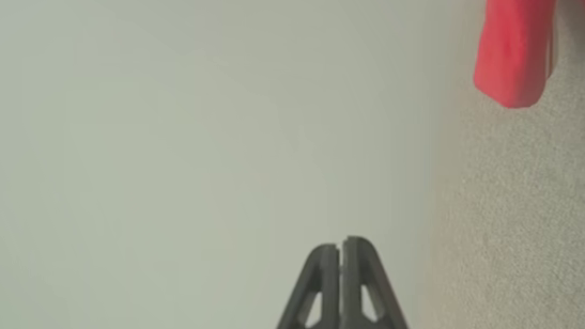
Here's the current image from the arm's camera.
Estimate the camera's range to the spot at pixel (64, 245).
a: 0.237 metres
b: 0.916 metres
c: 0.372 metres
d: 0.583 metres
b
Estimate the camera's range to the spot at pixel (479, 106).
a: 0.505 metres
b: 1.138 metres
c: 0.758 metres
d: 0.336 metres
d
Estimate the camera's range to the spot at pixel (163, 319).
a: 0.456 metres
b: 0.995 metres
b
Estimate the camera's range to the spot at pixel (331, 139).
a: 0.136 metres
b: 0.249 metres
c: 0.838 metres
d: 0.457 metres
c
Estimate the camera's range to the spot at pixel (477, 174).
a: 0.648 metres
b: 0.339 metres
b
